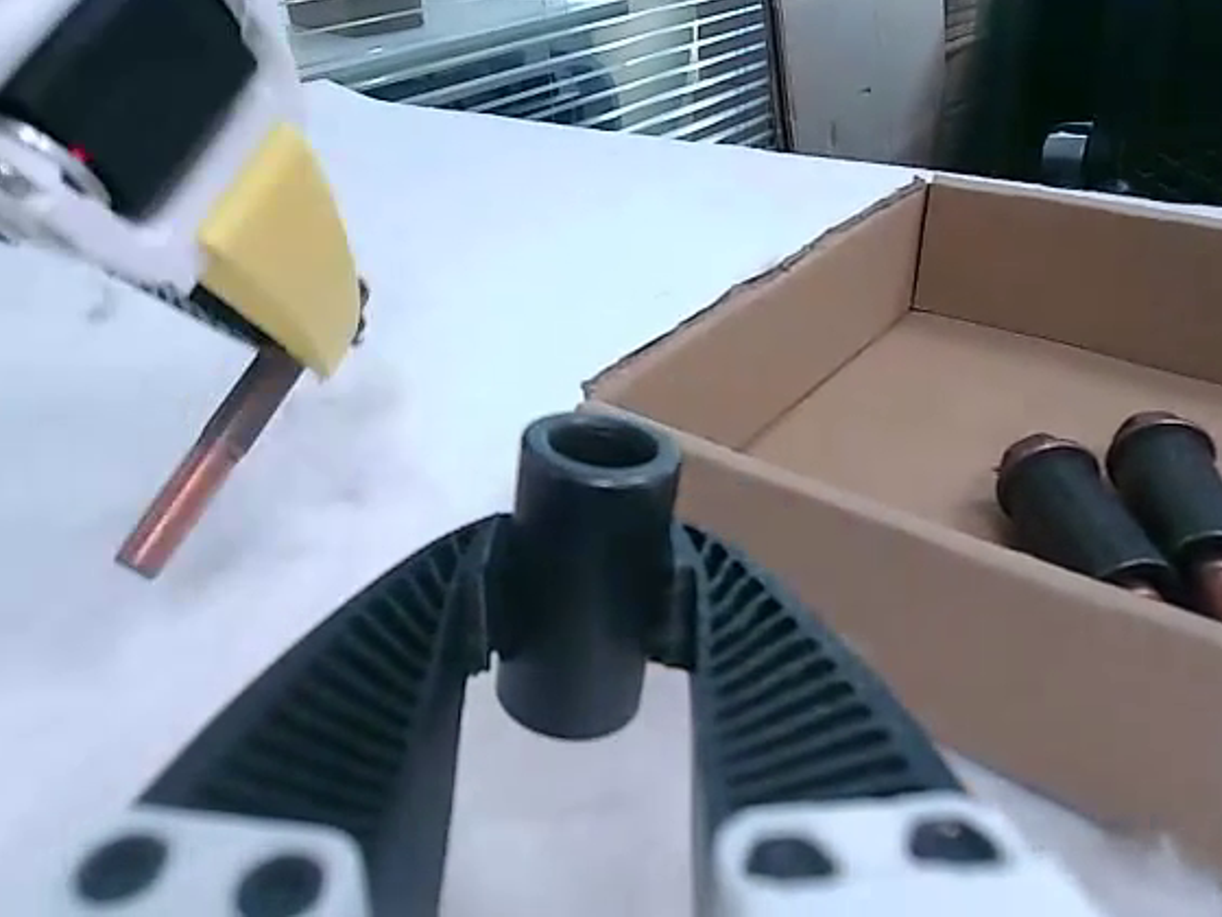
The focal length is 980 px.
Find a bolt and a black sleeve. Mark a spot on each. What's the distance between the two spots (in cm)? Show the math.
Bolt: at (210, 470), depth ≈ 19.0 cm
Black sleeve: at (592, 568), depth ≈ 11.2 cm
Offset in the image plane ≈ 7.5 cm
Depth offset = 19.0 − 11.2 = 7.8 cm
Straight-line distance = √(offset in the image plane² + depth offset²) = √(7.5² + 7.8²) = 10.8 cm
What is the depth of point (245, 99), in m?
0.148
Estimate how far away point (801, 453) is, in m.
0.240
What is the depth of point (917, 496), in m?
0.223
